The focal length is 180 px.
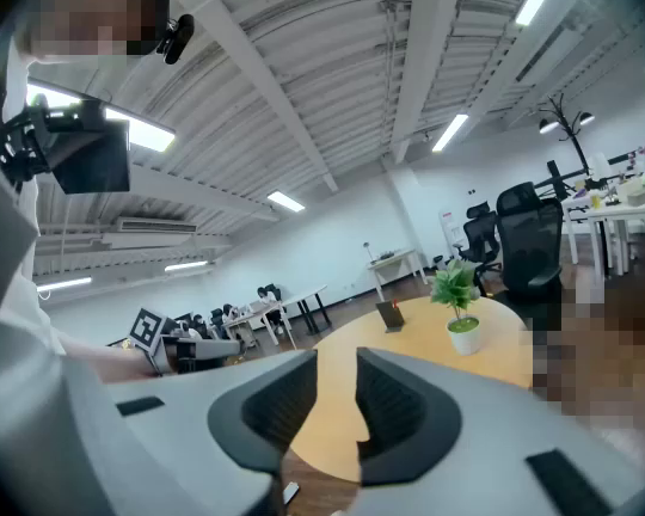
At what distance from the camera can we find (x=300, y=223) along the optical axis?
4.59 metres

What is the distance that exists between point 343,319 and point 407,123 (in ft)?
12.10

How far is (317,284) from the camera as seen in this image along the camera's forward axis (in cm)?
464.2

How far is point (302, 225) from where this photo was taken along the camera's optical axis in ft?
15.02

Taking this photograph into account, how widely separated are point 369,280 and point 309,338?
2049 mm

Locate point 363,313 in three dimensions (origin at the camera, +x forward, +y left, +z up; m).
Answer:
(3.276, -0.774, -1.058)

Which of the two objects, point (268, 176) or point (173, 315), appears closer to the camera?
point (268, 176)

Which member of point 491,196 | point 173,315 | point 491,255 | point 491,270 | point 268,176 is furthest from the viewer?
point 173,315

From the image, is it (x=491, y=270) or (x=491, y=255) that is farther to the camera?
(x=491, y=270)

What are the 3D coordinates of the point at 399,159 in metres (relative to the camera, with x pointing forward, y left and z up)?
(3.547, -1.708, 2.234)

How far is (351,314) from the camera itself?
11.392 feet

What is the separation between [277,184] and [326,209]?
140.5cm

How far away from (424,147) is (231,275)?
21.079ft

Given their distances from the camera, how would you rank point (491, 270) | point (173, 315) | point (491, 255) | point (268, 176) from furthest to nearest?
point (173, 315) → point (268, 176) → point (491, 270) → point (491, 255)

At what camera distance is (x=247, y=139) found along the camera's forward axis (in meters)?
2.00

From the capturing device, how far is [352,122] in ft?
7.93

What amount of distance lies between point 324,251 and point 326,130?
2.75 metres

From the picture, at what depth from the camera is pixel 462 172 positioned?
3.57m

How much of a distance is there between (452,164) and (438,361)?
5090mm

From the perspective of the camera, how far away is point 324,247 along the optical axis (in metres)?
4.51

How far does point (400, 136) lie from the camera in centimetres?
277.8

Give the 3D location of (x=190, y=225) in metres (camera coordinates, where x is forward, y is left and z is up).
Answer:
(2.958, 2.462, 0.605)

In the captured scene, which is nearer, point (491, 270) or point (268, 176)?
point (491, 270)
